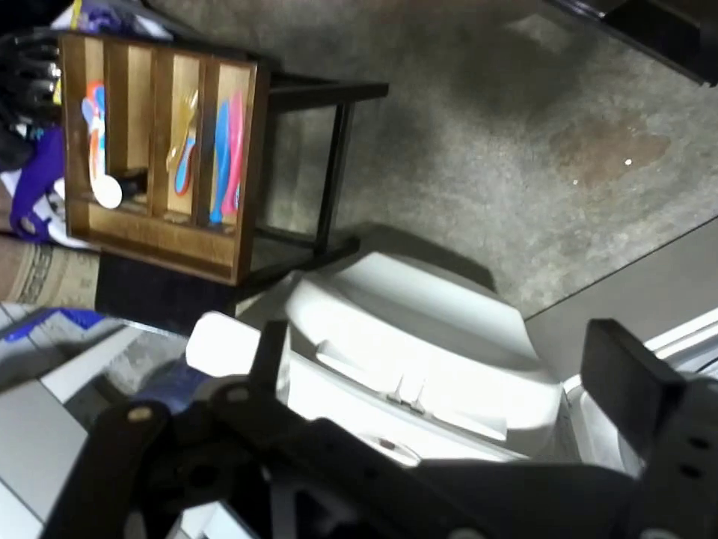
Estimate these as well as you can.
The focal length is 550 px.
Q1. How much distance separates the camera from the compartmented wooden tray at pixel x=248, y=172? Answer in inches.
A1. 29.1 inches.

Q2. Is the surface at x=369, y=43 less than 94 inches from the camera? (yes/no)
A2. Yes.

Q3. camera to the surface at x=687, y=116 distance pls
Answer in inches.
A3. 51.7 inches.

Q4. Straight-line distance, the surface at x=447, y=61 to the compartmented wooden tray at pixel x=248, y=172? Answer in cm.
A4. 83.5 centimeters.

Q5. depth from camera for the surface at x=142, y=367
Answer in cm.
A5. 192.9 centimeters.

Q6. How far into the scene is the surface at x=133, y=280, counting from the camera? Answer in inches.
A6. 34.5 inches.

